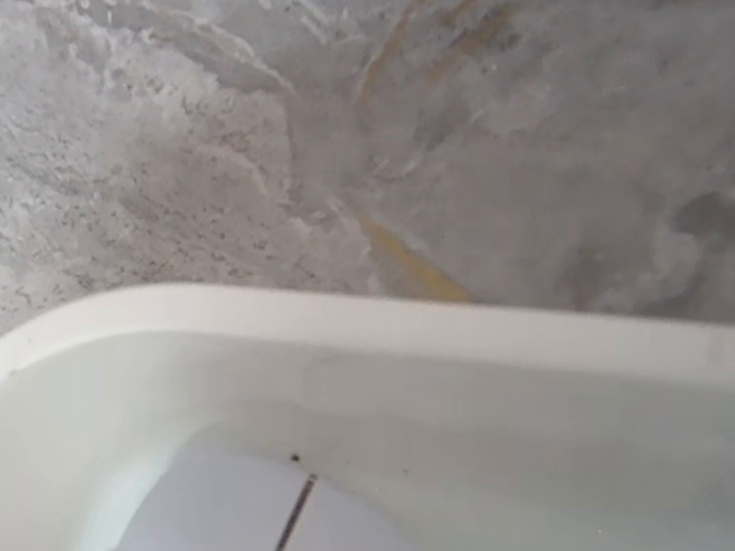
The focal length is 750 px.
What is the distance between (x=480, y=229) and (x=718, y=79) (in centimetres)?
4.1

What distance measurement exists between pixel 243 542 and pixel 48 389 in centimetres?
4.5

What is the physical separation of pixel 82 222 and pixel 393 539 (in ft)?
0.32

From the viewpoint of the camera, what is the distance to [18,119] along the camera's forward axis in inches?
6.96

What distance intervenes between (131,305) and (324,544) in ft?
0.18

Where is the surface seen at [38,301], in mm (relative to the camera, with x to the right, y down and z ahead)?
(-75, 4, 167)

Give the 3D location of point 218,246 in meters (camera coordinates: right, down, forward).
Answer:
(-0.031, -0.007, 0.166)

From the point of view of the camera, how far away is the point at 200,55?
0.17m

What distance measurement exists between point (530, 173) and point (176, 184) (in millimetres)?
68

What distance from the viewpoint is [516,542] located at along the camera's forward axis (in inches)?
5.82

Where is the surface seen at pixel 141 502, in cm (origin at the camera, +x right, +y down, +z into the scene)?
(-4.0, 3.9, 13.4)

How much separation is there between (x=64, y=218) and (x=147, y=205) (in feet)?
0.07

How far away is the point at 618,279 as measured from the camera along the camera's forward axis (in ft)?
0.52

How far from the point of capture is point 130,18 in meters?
0.18

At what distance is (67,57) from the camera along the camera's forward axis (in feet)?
0.59

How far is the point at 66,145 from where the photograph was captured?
0.572 feet

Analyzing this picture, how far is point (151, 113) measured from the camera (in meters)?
0.17

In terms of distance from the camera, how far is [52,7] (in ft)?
0.59
